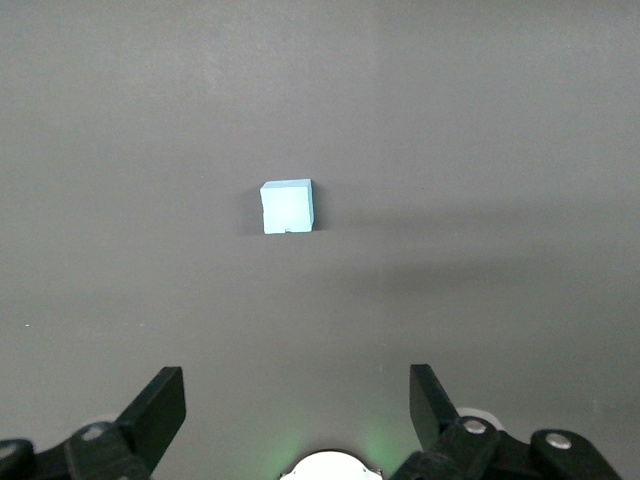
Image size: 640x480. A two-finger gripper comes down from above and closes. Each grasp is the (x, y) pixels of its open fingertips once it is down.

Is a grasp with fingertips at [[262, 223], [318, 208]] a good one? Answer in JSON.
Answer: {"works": true}

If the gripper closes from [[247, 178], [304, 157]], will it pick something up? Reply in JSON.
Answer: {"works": false, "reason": "misses"}

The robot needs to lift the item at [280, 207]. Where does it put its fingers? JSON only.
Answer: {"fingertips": [[259, 207], [318, 203]]}

